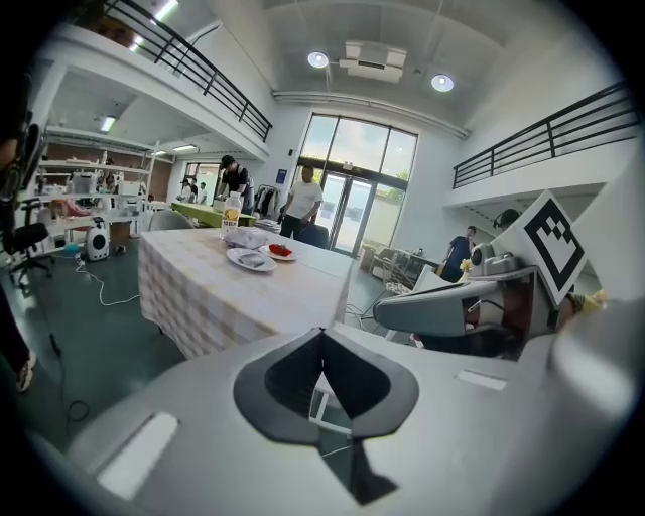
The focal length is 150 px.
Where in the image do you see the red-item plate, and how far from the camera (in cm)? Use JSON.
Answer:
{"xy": [279, 252], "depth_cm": 55.7}

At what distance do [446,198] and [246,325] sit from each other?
17.858 ft

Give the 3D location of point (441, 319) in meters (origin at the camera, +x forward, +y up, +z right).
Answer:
(0.085, -0.045, 0.083)

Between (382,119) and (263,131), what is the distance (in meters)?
3.754

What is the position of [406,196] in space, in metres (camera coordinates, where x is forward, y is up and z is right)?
(3.905, 1.740, 2.436)

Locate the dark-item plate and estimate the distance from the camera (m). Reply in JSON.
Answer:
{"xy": [249, 260], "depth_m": 0.411}

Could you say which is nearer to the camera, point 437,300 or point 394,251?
point 437,300

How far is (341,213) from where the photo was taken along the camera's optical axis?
14.767 ft

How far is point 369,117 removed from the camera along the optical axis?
3.599m

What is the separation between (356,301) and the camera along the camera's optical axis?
2.041 m

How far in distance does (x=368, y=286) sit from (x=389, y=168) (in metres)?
3.645

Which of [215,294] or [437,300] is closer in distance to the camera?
[437,300]

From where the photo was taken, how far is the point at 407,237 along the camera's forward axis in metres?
4.070

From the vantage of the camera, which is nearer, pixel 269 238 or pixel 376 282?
pixel 269 238

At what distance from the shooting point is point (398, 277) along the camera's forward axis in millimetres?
3055

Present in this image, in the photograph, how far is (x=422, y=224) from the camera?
12.879ft

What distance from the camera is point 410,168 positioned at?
387.3 cm

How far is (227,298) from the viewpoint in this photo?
244 millimetres

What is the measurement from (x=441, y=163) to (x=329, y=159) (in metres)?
3.515
